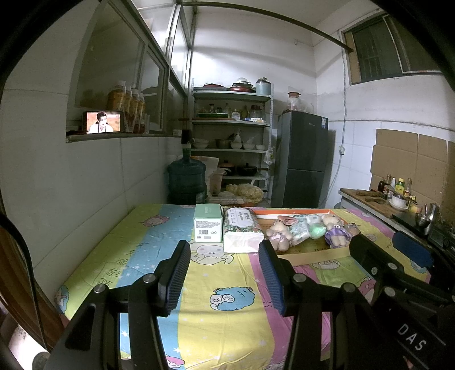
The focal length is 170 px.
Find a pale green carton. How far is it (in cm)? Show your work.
Pixel: (207, 222)
Endpoints: (193, 222), (222, 222)
Size in the image = 222 − 193 = 29 px
Actual size ≈ 6.5 cm
Distance from the camera = focal length × actual size ÷ size in the image = 170 × 6.5 ÷ 29 = 38.1 cm
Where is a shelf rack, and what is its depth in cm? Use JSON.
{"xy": [230, 148], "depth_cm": 212.3}
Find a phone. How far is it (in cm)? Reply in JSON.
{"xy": [103, 122], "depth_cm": 38.2}
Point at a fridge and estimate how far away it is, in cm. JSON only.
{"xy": [301, 159], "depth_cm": 196.8}
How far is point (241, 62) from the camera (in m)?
1.988
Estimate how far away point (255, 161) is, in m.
2.362
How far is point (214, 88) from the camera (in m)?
1.813
